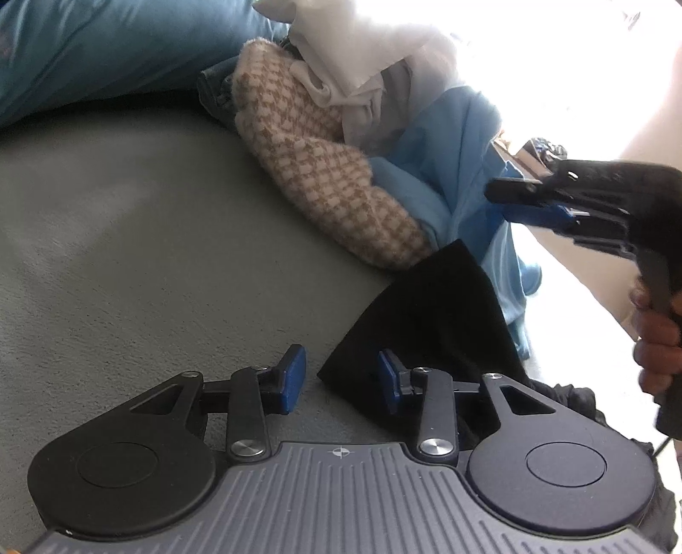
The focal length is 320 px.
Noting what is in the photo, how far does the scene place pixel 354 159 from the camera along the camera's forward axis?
0.239 m

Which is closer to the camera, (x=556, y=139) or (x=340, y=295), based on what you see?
(x=340, y=295)

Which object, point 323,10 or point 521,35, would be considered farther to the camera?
point 521,35

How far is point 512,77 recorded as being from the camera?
4.240 ft

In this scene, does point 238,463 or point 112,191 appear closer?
point 238,463

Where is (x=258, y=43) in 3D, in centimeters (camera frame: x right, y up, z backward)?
(-7.9, 20.7, -21.2)

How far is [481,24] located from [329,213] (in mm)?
1784

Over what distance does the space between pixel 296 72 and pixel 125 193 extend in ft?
0.510

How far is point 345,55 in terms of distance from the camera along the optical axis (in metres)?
0.198

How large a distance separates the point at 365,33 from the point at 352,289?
21.1 centimetres

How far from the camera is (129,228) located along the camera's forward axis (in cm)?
15.7

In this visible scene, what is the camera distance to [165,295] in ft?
0.471

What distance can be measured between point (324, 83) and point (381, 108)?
7.5cm

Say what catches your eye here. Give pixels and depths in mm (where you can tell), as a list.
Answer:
- grey bed cover (128,239): 152 mm
- black garment (426,315)

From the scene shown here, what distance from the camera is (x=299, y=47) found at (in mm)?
210

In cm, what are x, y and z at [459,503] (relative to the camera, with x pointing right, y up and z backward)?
(2.0, -4.1, -4.4)

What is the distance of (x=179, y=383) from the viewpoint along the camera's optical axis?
0.273 feet

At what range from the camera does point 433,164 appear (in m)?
0.262
